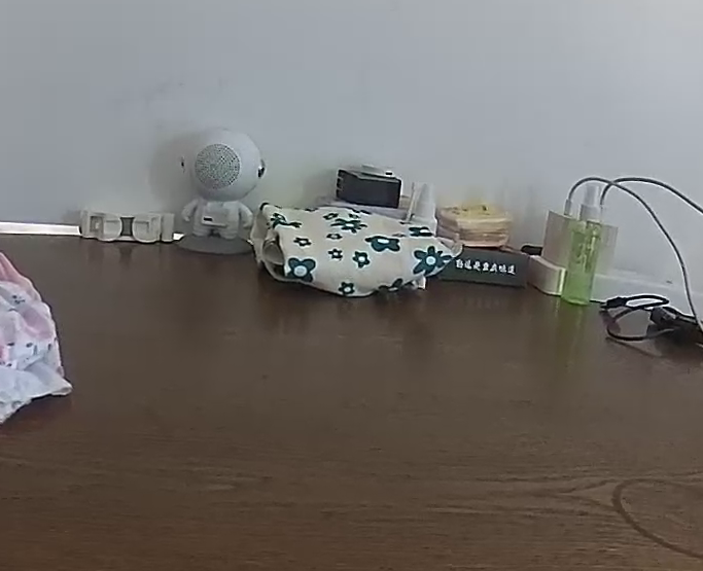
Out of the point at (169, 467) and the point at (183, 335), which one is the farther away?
point at (183, 335)

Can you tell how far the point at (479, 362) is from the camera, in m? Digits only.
0.541

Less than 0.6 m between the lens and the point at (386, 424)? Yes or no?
yes

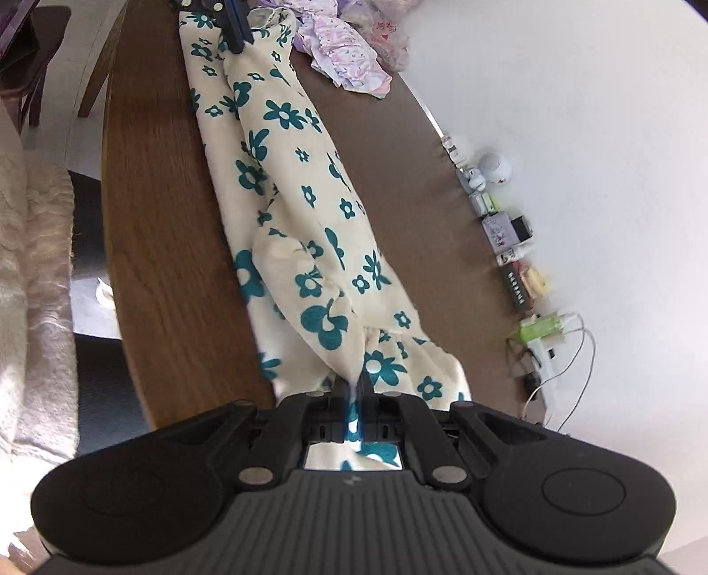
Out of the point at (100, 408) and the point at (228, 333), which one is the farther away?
point at (100, 408)

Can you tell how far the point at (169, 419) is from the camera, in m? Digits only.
0.117

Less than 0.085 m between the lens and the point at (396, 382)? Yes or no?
no

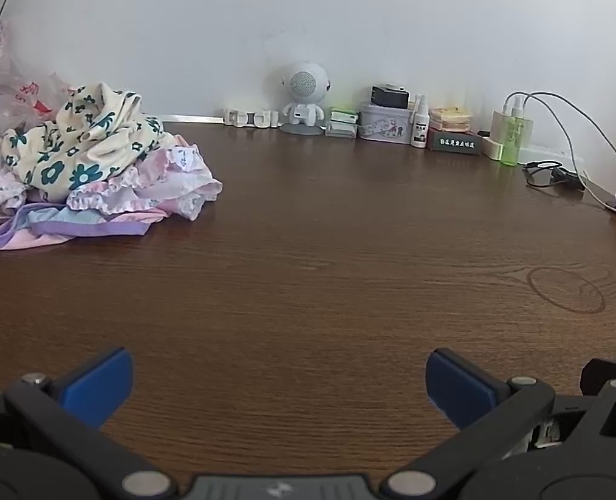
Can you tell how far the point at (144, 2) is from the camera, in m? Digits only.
0.716

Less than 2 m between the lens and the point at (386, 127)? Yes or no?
yes

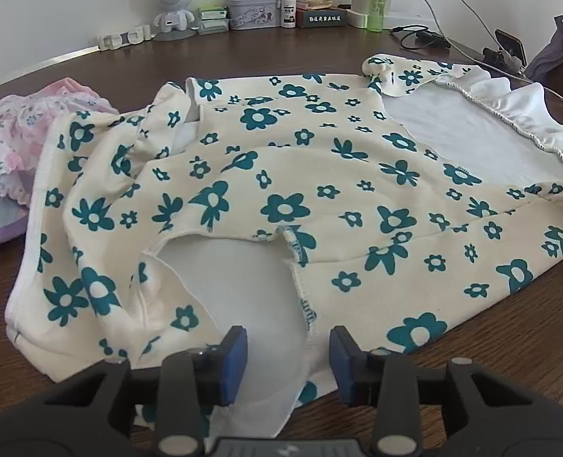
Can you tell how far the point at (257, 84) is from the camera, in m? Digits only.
0.369

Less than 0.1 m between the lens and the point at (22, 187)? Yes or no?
no

